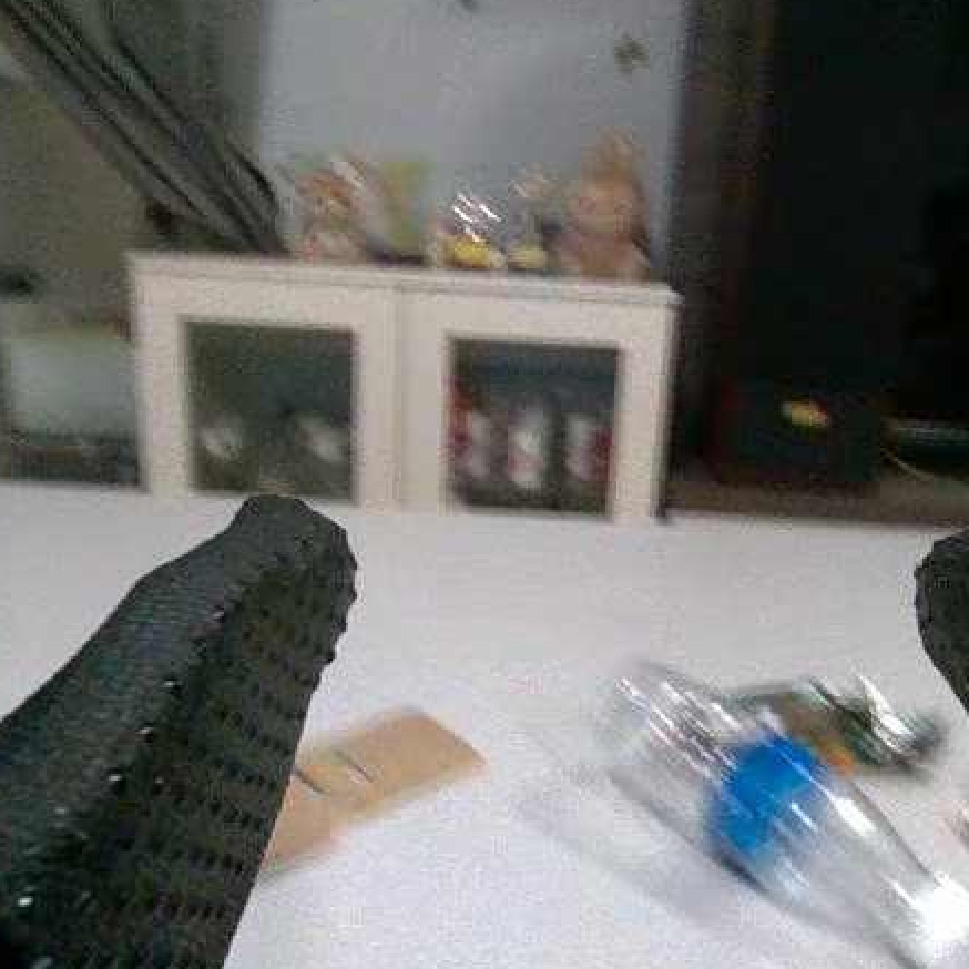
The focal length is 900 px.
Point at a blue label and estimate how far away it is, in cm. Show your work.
Location: (772, 774)
Edge pixels: (716, 849), (799, 743)
Apparent size = √((799 − 716)² + (849 − 743)²) = 135 px
Real size ≈ 4.8 cm
Distance = focal length × real size ÷ apparent size = 900 × 4.8 ÷ 135 = 32.0 cm
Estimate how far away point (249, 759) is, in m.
0.078
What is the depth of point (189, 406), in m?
1.144
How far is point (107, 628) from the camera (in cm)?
7.0
